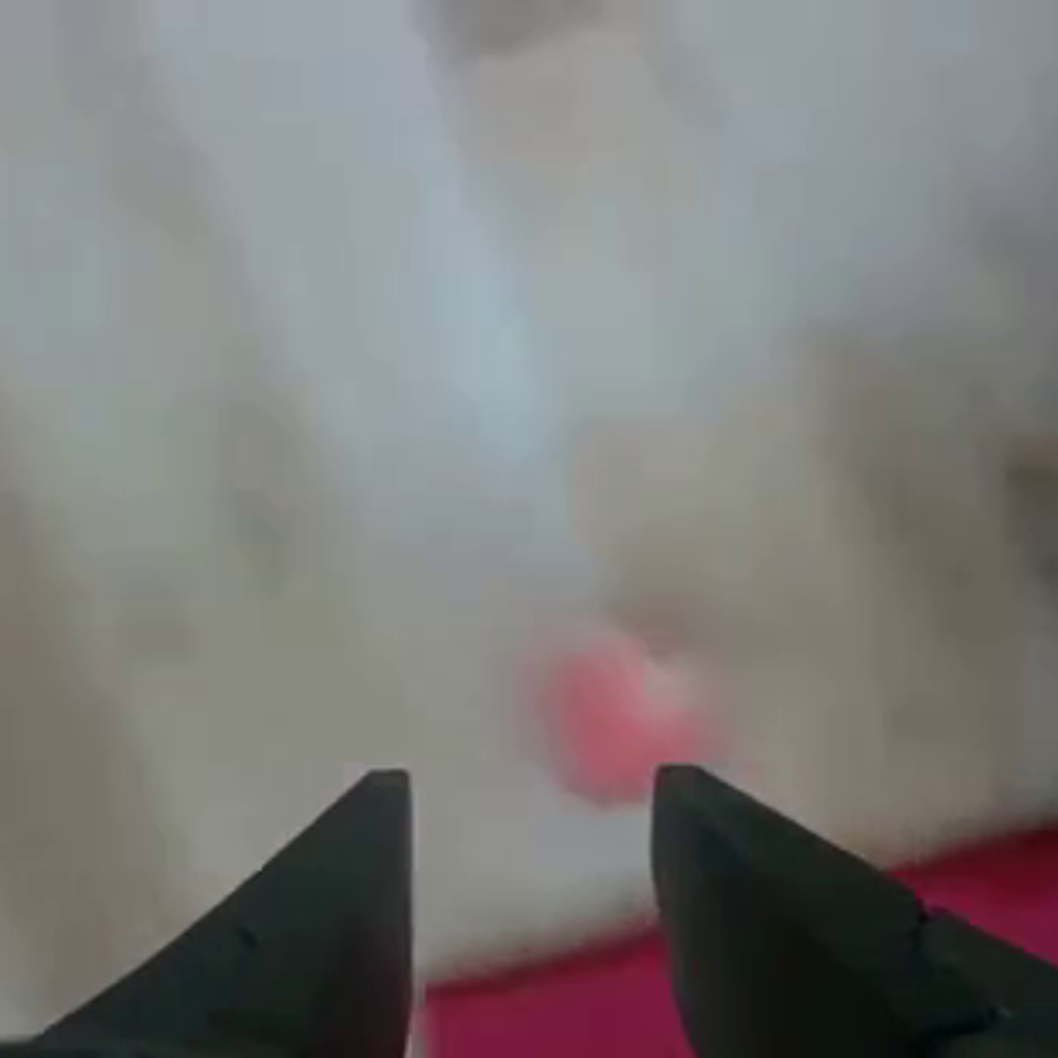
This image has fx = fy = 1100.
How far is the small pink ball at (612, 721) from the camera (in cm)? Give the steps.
Real size ≈ 2.6 cm
Edge pixels: (554, 745), (684, 693)
Apparent size = √((684 − 554)² + (745 − 693)²) = 140 px
Depth = focal length × real size / apparent size = 1100 × 2.6 / 140 = 20.4 cm
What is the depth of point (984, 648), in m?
0.209
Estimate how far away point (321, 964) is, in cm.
6.5
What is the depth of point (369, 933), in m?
0.075
